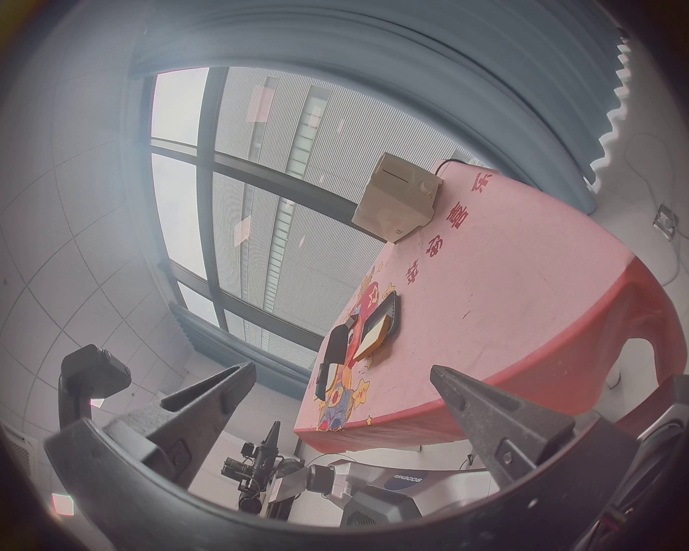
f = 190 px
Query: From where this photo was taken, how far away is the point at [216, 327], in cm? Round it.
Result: 222 centimeters
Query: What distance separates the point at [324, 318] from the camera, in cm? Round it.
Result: 171 centimeters
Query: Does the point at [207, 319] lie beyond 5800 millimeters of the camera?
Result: no
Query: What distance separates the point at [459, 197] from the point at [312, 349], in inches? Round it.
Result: 76 inches
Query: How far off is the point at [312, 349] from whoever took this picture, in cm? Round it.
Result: 189 centimeters
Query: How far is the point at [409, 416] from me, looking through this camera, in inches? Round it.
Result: 7 inches
